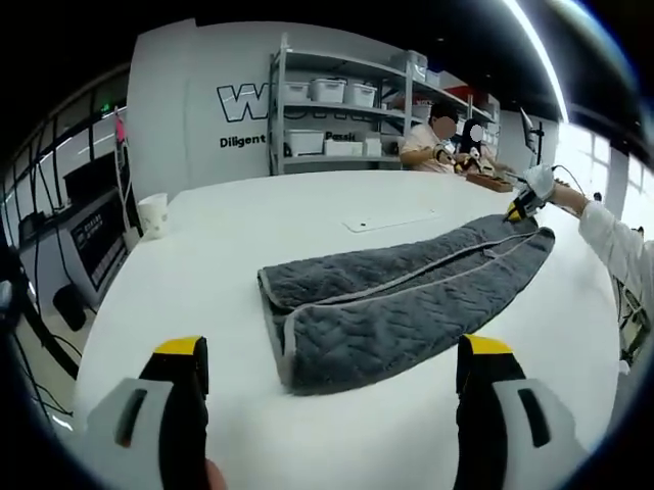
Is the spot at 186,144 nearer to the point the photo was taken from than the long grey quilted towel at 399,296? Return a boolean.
False
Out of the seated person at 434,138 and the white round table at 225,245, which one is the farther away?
The seated person.
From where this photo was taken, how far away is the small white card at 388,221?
0.45 m.
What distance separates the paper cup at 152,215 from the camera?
0.33 m.
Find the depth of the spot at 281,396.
0.13 m.
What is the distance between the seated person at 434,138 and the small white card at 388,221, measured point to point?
1.27 m.
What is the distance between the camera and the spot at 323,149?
2.23 m.
